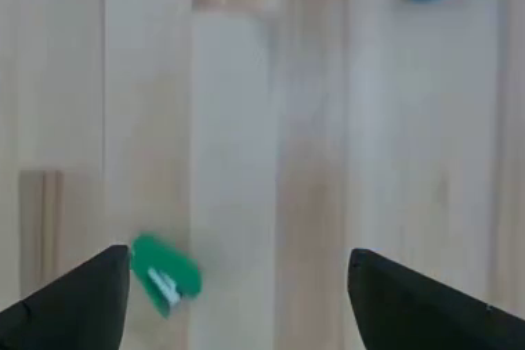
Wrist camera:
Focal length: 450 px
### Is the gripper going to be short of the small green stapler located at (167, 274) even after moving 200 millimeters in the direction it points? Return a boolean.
False

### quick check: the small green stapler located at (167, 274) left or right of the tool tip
Aligning the TCP with the small green stapler located at (167, 274) requires a shift to the left.

